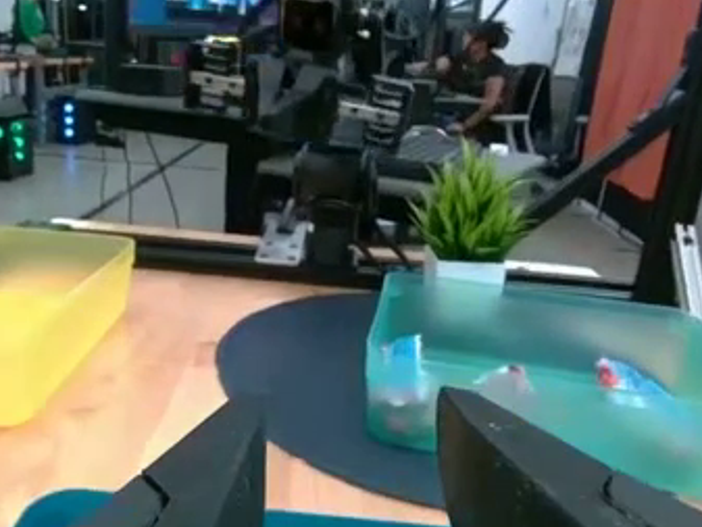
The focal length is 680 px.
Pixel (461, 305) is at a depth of 60.9 cm.
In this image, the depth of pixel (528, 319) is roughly 60.8 cm.
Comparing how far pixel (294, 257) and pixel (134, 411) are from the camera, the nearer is pixel (134, 411).
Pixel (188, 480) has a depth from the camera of 7.1 cm.
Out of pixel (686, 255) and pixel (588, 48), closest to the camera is pixel (686, 255).
